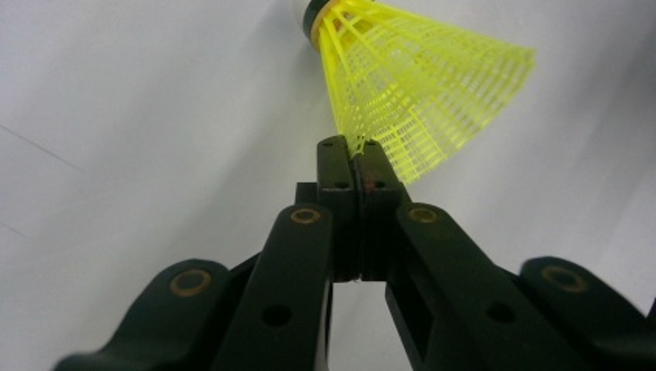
The distance between the lens and the spot at <65, 51> is 12.9 cm.
From the spot at <630, 237> to the spot at <109, 303> it is 25.3 cm.
distance from the spot at <429, 200> to the spot at <178, 195> is roughly 11.0 cm
The z-distance from the camera to the spot at <178, 195> is 13.6 cm.
The range from the camera to the spot at <68, 139> is 12.8 cm.
Between the spot at <109, 303> and the spot at <294, 263>, the one that comes first in depth is the spot at <294, 263>.
